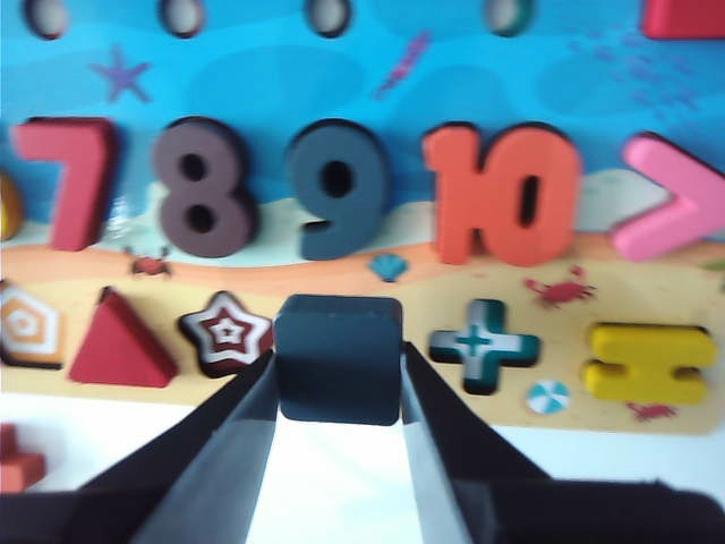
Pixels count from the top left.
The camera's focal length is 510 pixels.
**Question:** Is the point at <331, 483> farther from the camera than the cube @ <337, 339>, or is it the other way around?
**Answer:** point at <331, 483>

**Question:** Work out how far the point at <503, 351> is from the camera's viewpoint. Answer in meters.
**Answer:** 0.164

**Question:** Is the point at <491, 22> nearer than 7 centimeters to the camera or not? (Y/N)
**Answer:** N

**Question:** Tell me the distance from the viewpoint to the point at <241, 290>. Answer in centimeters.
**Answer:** 16.1

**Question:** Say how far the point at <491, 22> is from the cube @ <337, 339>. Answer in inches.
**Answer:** 3.4

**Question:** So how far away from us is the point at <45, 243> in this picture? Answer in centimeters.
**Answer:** 16.0

